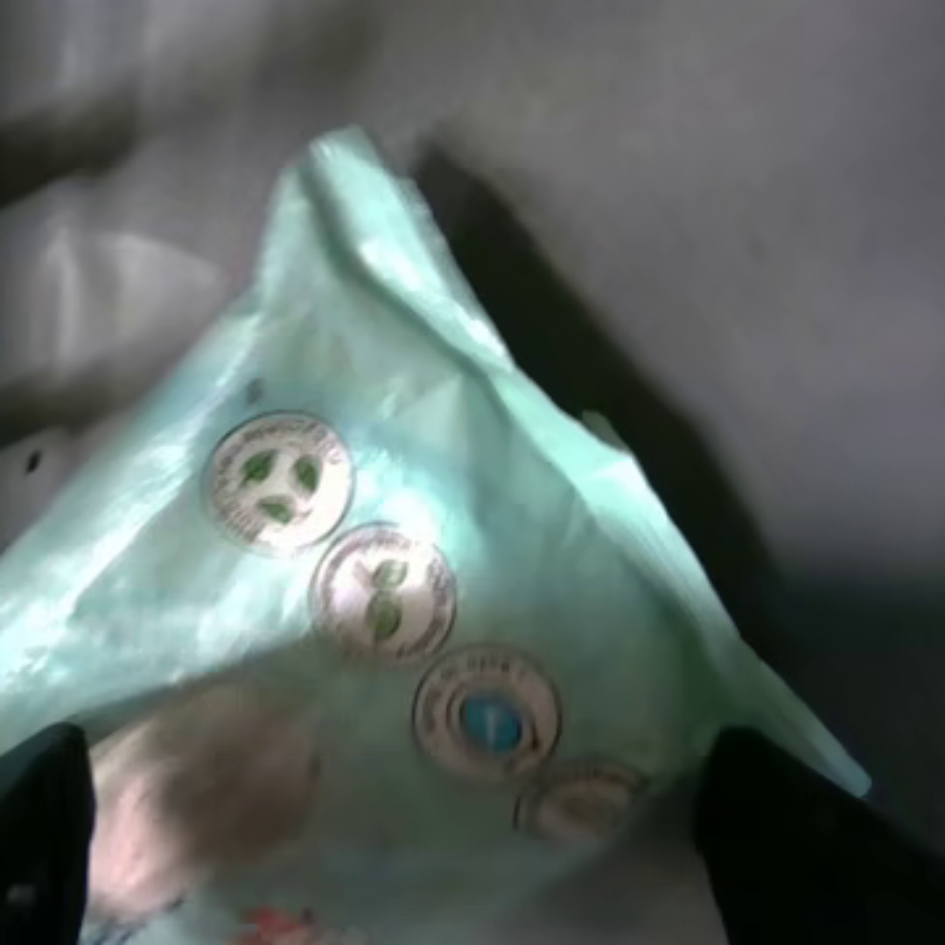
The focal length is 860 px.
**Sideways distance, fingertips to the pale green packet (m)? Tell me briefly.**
About 0.002 m left, I think.

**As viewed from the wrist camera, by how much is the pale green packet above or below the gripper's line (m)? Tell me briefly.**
0.028 m up relative to the gripper axis.

